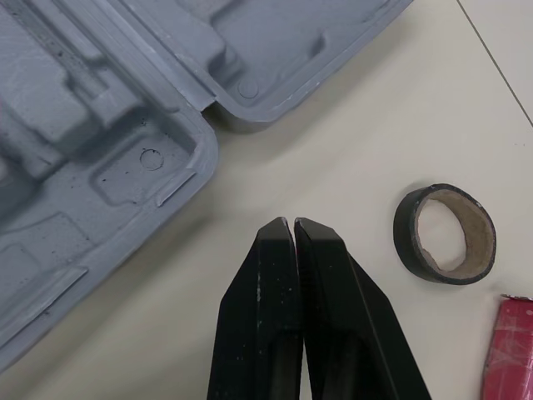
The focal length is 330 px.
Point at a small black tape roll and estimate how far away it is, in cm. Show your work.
Location: (475, 220)
Endpoints: (439, 281), (451, 185)
Size in the image = sqrt((451 - 439)^2 + (281 - 185)^2) = 97 px
Real size ≈ 4.2 cm
Distance = focal length * real size / size in the image = 330 * 4.2 / 97 = 14.3 cm
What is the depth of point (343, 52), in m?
0.115
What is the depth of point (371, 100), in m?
0.151
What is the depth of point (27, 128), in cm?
10.2
